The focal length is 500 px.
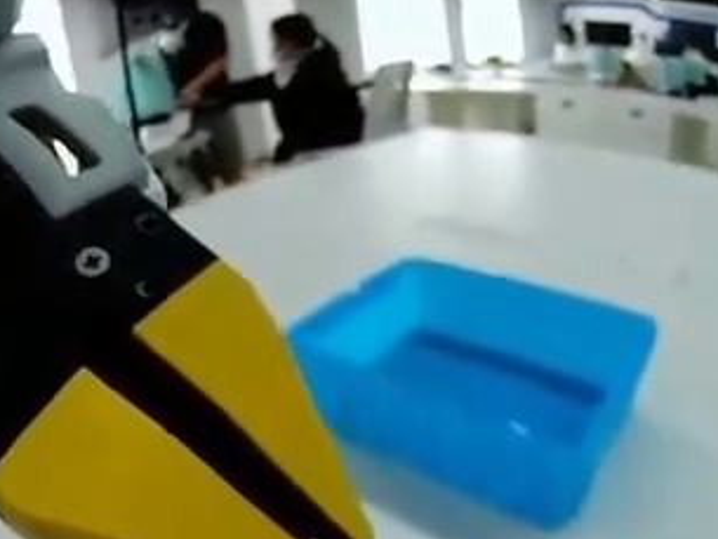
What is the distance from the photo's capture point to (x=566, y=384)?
26.9 cm

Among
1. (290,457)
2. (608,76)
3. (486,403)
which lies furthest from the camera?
(608,76)

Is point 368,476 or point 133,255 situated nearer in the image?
point 133,255

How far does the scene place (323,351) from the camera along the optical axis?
24.6cm

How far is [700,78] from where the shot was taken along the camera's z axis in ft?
10.959

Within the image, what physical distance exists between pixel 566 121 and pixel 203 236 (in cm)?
219.9

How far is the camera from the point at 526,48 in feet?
15.617

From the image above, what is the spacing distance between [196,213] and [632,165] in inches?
28.45

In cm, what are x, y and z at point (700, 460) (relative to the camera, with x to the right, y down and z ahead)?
(17.9, 9.1, 20.2)

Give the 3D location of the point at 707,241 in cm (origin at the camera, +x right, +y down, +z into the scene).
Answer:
(38.0, -5.3, 45.9)

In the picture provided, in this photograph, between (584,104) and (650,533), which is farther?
(584,104)

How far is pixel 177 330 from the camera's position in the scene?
6.5 centimetres

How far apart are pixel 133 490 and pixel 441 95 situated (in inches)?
125.69

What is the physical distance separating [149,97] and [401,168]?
1278mm

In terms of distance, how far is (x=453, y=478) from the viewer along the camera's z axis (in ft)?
0.709

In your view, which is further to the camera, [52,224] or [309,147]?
[309,147]

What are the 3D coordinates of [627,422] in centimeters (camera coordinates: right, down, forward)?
(14.9, 7.9, 23.8)

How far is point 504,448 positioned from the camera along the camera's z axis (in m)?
0.187

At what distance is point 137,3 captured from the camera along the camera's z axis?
1.559 meters

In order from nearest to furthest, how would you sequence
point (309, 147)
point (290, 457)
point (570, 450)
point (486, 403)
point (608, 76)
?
point (290, 457) → point (570, 450) → point (486, 403) → point (309, 147) → point (608, 76)

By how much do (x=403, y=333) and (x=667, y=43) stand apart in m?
4.859

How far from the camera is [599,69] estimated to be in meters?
3.761

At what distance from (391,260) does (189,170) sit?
6.319 feet
